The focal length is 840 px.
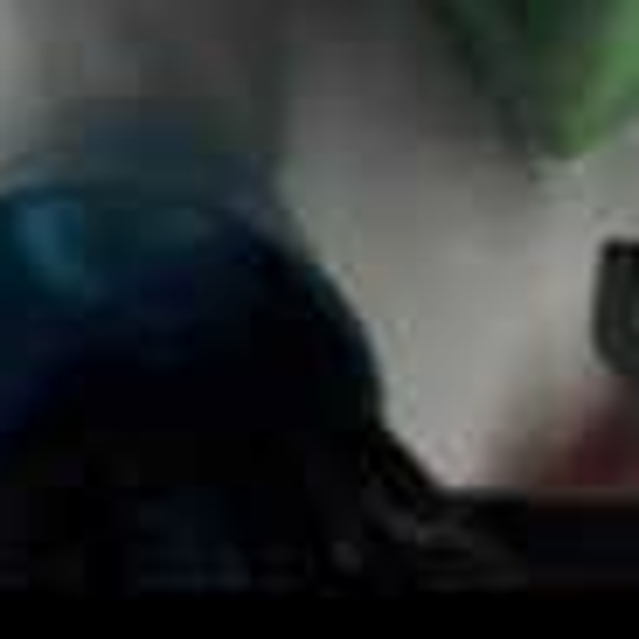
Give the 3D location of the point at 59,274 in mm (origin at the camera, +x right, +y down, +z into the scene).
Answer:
(-60, -11, 194)

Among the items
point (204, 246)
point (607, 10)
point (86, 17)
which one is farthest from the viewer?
point (204, 246)

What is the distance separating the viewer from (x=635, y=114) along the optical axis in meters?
0.175

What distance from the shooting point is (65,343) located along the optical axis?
0.192m

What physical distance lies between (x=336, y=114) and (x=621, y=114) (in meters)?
0.061

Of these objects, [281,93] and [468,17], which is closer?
[468,17]

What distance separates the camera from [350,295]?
0.205 meters

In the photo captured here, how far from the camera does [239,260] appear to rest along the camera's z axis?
0.197 meters

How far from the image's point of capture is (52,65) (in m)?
0.172

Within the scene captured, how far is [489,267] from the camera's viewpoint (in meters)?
0.206

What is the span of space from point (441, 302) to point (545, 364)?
0.034 m

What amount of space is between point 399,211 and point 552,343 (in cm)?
5.5

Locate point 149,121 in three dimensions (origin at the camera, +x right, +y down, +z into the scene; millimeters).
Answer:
(-38, -44, 181)

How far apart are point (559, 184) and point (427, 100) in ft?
0.127

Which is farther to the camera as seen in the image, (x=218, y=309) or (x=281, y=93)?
(x=218, y=309)

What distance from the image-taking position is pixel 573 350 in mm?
219

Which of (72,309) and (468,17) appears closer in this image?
(468,17)

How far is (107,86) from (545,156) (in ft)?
0.321

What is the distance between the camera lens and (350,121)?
0.185 metres

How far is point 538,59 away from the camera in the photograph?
0.487ft

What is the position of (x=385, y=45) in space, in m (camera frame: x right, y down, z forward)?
(0.015, -0.060, 0.177)

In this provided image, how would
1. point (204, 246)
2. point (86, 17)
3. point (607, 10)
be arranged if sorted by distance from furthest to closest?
point (204, 246) > point (86, 17) > point (607, 10)

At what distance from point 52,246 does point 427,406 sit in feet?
0.333
